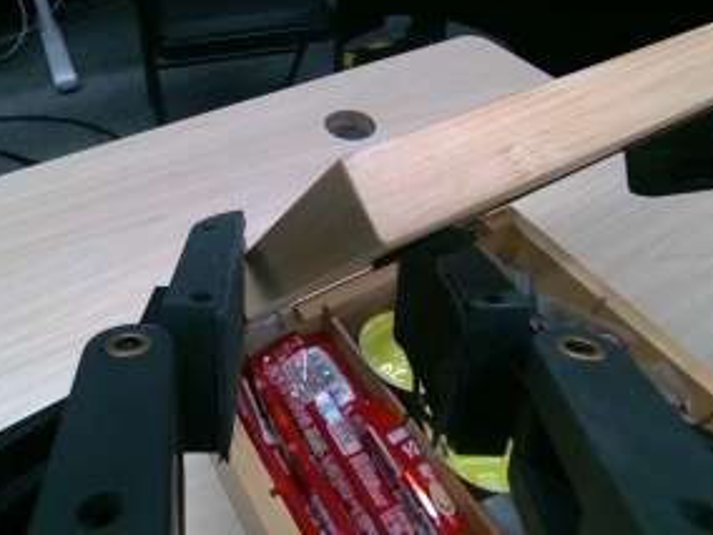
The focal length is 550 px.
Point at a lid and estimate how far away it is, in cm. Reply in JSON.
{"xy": [418, 184], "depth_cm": 7.4}
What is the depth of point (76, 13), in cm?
204.0
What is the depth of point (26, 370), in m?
0.345
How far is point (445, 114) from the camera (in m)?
0.547
